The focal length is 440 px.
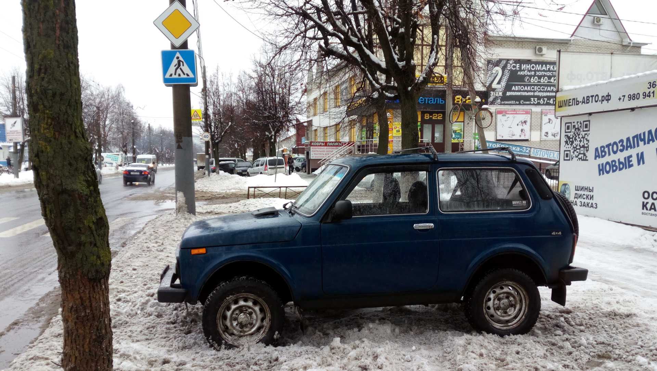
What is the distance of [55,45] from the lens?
2.43m

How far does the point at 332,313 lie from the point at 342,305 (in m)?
0.96

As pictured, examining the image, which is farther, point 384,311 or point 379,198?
point 384,311

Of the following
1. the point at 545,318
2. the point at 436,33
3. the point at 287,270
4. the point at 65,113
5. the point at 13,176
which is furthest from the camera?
the point at 13,176

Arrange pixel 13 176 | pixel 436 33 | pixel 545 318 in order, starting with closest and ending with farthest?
pixel 545 318 < pixel 436 33 < pixel 13 176

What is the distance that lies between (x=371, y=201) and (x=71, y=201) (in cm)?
250

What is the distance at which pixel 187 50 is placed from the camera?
9281 mm

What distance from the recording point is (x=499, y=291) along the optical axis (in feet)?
13.9

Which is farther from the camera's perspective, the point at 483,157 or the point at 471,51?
the point at 471,51

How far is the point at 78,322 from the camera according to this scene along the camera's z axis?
266cm

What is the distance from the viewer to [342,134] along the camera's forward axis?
125ft

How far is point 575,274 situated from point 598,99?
305 inches

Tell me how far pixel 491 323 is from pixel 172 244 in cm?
593

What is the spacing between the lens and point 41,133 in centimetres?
243

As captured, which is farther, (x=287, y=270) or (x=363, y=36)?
(x=363, y=36)

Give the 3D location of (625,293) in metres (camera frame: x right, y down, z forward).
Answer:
(3.74, 1.36, 5.53)

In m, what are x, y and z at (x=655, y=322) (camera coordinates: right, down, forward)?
(3.40, 1.42, 4.55)

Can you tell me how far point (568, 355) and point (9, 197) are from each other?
21.4 m

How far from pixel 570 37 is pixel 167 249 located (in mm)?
35156

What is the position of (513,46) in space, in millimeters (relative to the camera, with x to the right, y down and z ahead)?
(13471, -10119, 31922)

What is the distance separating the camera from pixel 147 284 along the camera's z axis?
5.71m

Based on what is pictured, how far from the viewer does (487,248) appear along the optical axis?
4148 mm

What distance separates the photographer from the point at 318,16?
40.4ft
